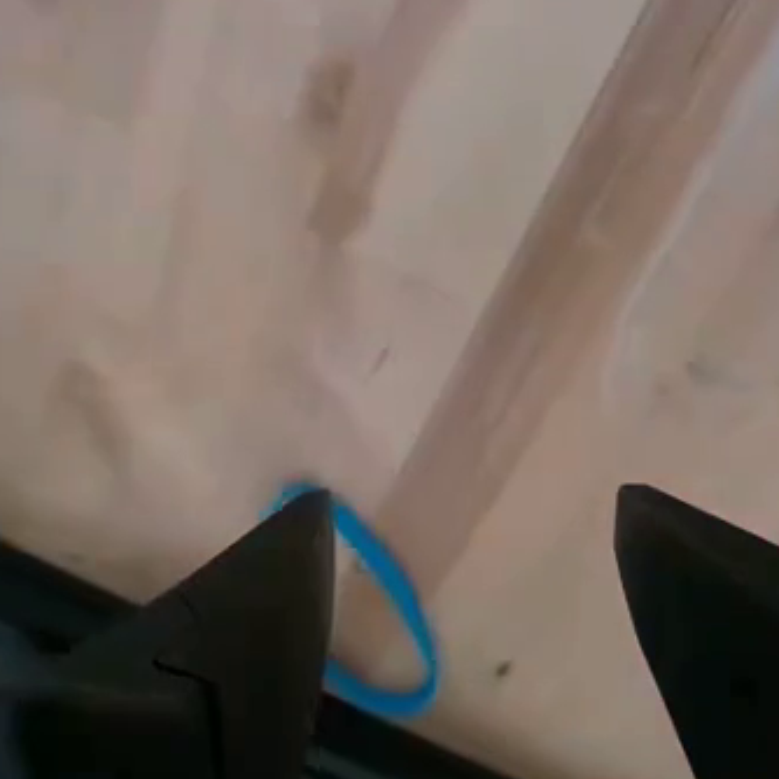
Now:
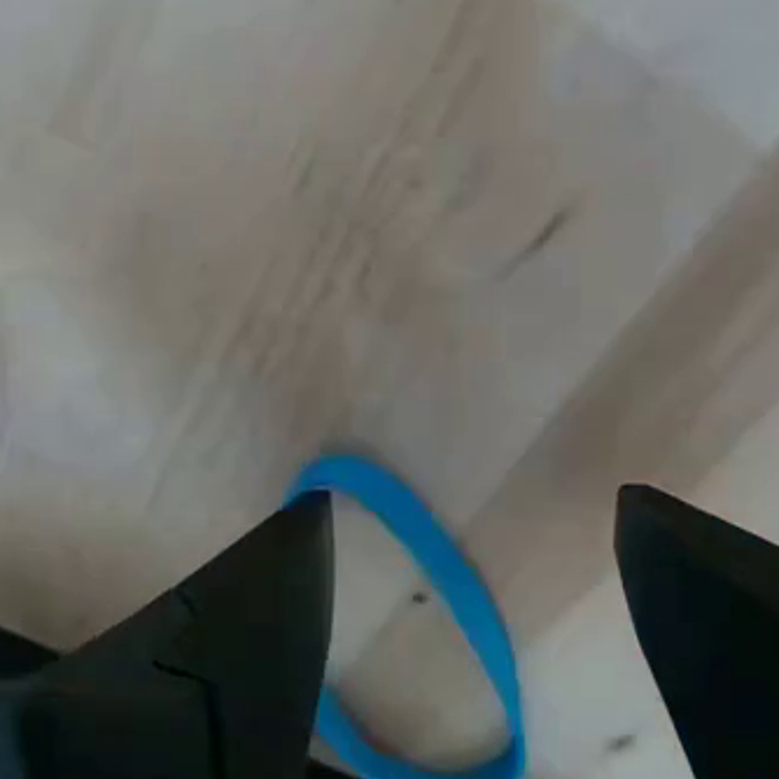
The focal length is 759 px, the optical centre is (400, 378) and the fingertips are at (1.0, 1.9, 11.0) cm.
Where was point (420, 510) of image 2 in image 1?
[346, 509]
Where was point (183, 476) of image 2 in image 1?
[222, 503]
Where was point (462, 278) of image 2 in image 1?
[345, 385]
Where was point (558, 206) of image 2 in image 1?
[383, 345]
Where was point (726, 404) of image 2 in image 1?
[503, 438]
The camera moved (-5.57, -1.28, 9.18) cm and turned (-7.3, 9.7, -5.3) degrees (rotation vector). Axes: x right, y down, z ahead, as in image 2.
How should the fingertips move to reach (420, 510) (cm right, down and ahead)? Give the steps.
In image 1: (346, 509)
Lens distortion: small
Without the rotation = (346, 509) rotated by (7.3, -9.7, 5.3) degrees = (208, 402)
Disparity in x = 208 - 420 = -212 px
Pixels from centre = 208 - 400 = -192 px
Depth = (focal length * move right - pixels from centre * move ahead) / disparity = (759 * (-5.57) - (-192) * 9.18) / (-212) = (-4227.63 - (-1762.56)) / (-212) = -2465.07 / (-212) = 11.6 cm
Right of the camera = (x - centre x) * depth / focal length = (420 - 400) * 11.6 / 759 = 0.3 cm
Down from the camera = (y - centre y) * depth / focal length = (510 - 378) * 11.6 / 759 = 2.0 cm
Offset = (right, down, depth) - fingertips = (0.3, 2.0, 11.6) - (1.0, 1.9, 11.0) = (-0.7, 0.1, 0.6) cm
Is that point where the fingertips would close? maybe
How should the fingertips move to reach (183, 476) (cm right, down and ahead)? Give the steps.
In image 1: (222, 503)
Lens distortion: small
Without the rotation = (222, 503) rotated by (7.3, -9.7, 5.3) degrees = (75, 386)
Disparity in x = 75 - 183 = -108 px
Pixels from centre = 75 - 400 = -325 px
Depth = (focal length * move right - pixels from centre * move ahead) / disparity = (759 * (-5.57) - (-325) * 9.18) / (-108) = (-4227.63 - (-2983.5)) / (-108) = -1244.13 / (-108) = 11.5 cm
Right of the camera = (x - centre x) * depth / focal length = (183 - 400) * 11.5 / 759 = -3.3 cm
Down from the camera = (y - centre y) * depth / focal length = (476 - 378) * 11.5 / 759 = 1.5 cm
Offset = (right, down, depth) - fingertips = (-3.3, 1.5, 11.5) - (1.0, 1.9, 11.0) = (-4.3, -0.4, 0.5) cm
Is that point where the fingertips would close? maybe
